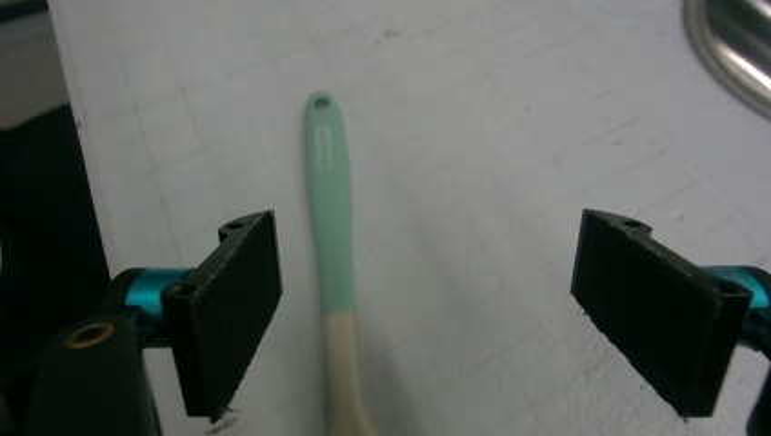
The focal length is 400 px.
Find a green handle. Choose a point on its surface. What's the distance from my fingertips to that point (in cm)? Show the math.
Where the fingertips would meet: pixel (416, 240), depth ≈ 11.2 cm
Green handle: pixel (328, 169), depth ≈ 17.7 cm
Ahead = object depth - fingertip depth = 17.7 - 11.2 = 6.5 cm
Right of the fingertips ≈ -3.4 cm
Down from the fingertips ≈ -2.8 cm
Total distance = √(ahead² + right² + down²) = √(6.5² + (-3.4)² + (-2.8)²) = 7.9 cm
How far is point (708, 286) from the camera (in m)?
0.061
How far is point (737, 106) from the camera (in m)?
0.195
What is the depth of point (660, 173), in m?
0.178
